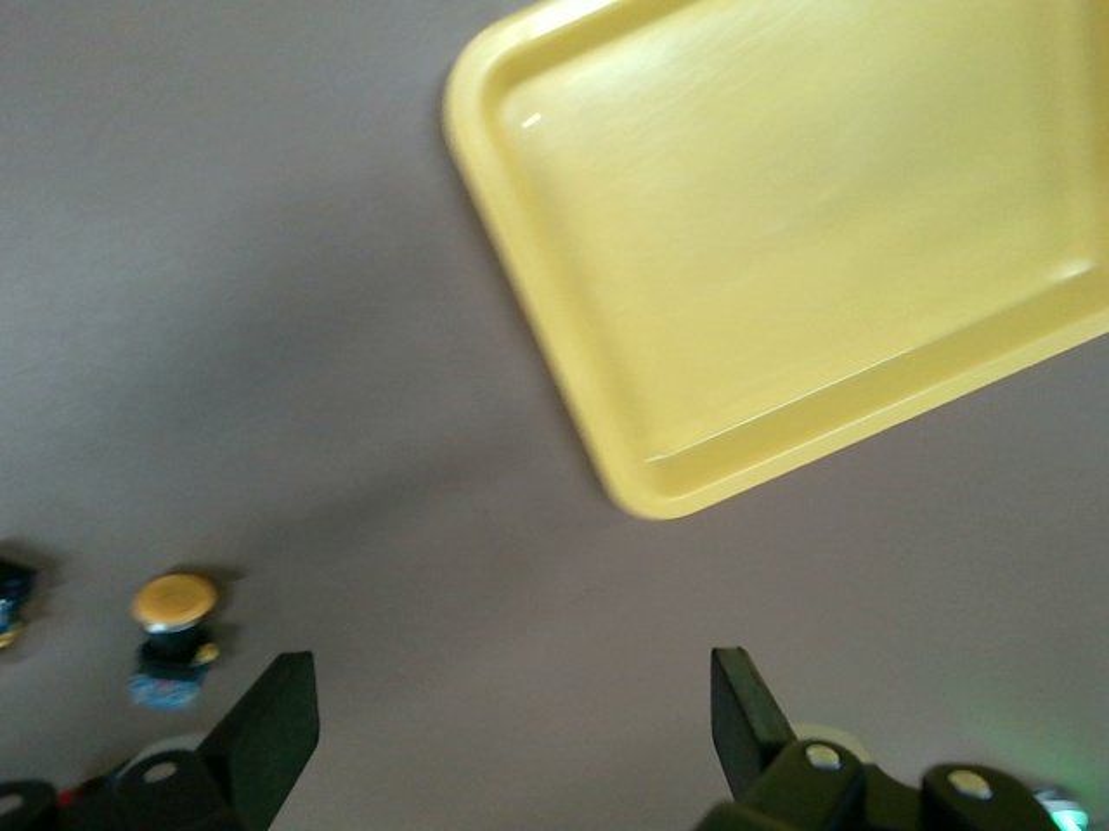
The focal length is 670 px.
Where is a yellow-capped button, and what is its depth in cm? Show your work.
Location: (170, 601)
Edges: (174, 575), (174, 629)
Span in the image = 629 − 575 = 54 px
Real span ≈ 3.1 cm
Distance = focal length × real span / span in the image = 670 × 3.1 / 54 = 38.5 cm
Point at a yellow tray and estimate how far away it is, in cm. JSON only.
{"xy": [787, 224], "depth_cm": 35.2}
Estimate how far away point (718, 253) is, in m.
0.353
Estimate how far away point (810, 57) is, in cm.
32.2
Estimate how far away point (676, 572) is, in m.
0.431
